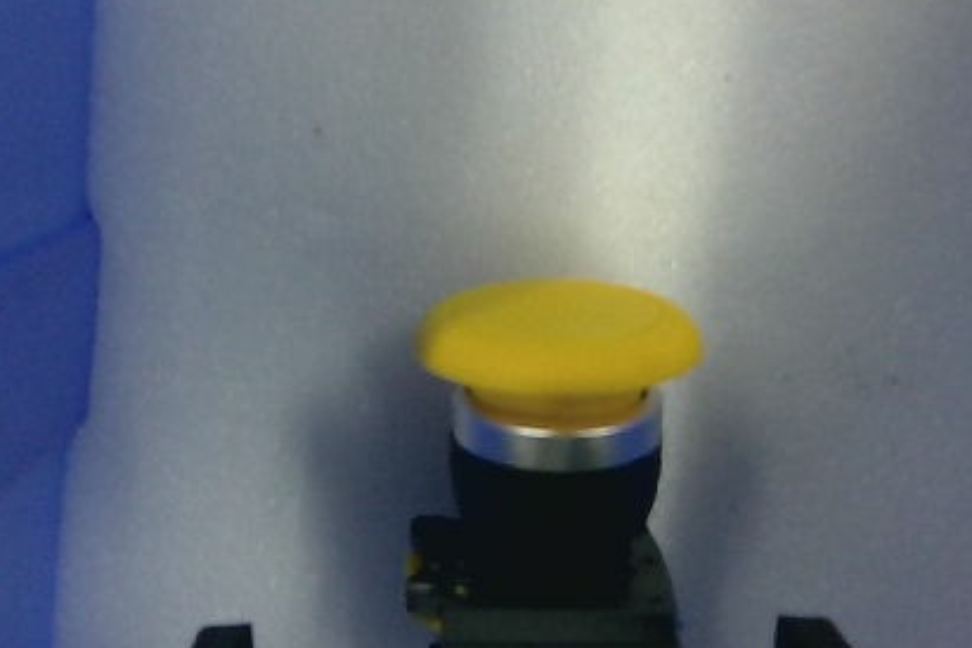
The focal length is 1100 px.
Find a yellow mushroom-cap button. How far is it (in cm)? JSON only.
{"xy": [549, 353], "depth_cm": 14.7}
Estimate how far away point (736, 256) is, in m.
0.17
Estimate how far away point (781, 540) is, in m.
0.18
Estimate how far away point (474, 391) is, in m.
0.15
